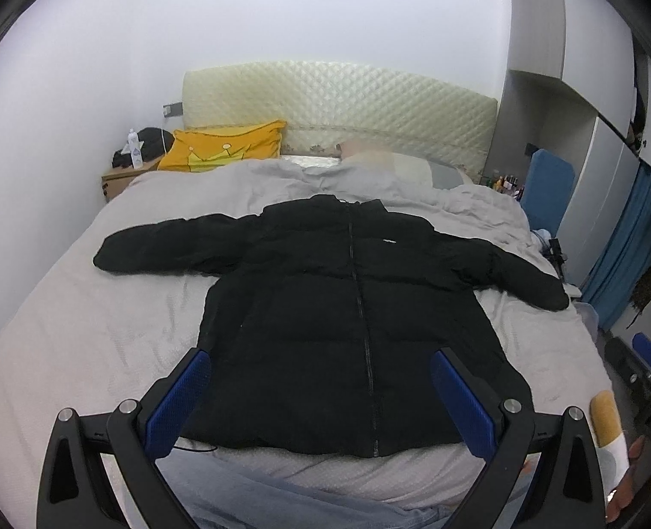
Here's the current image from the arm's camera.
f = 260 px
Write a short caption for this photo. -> Black puffer jacket laid out on a bed
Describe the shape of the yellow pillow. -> Roughly rectangular
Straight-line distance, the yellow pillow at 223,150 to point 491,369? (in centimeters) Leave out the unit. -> 130.4
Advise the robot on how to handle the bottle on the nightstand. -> Grip it gently around the body and keep it upright.
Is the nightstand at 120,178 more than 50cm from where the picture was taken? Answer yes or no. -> Yes.
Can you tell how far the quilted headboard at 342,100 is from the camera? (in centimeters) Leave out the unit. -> 116.3
